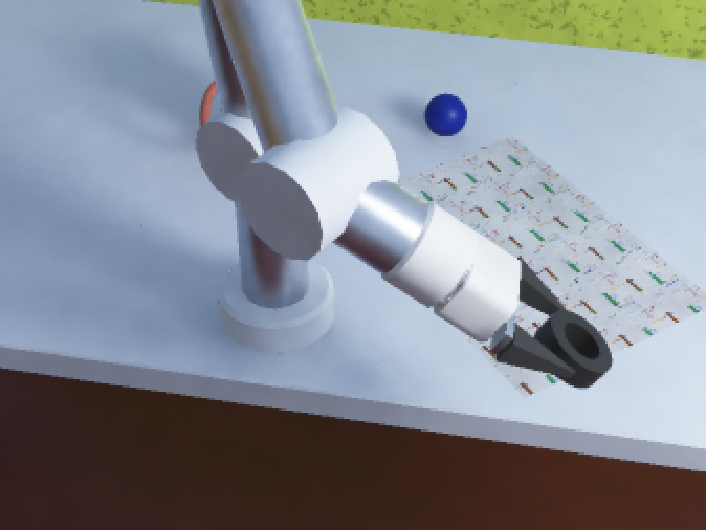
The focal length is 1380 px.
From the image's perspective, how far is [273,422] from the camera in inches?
83.32

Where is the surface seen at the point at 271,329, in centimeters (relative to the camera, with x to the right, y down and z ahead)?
(-6.7, 5.3, 113.0)

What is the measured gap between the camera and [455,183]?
132.5 cm

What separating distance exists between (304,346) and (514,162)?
0.327 m

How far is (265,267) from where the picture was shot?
3.655ft

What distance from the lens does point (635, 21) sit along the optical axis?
1.709 meters

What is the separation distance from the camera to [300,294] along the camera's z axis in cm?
114.5

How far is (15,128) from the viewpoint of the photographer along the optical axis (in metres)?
1.404

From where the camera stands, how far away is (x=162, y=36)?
1536 mm

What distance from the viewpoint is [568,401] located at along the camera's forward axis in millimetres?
1105

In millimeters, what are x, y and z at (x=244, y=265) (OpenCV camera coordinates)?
(-89, 0, 1129)

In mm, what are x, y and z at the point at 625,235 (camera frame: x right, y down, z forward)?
(250, -27, 1262)

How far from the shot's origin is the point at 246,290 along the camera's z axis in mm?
1147

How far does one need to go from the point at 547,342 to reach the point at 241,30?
0.296 metres

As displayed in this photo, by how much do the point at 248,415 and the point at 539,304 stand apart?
1.198 m
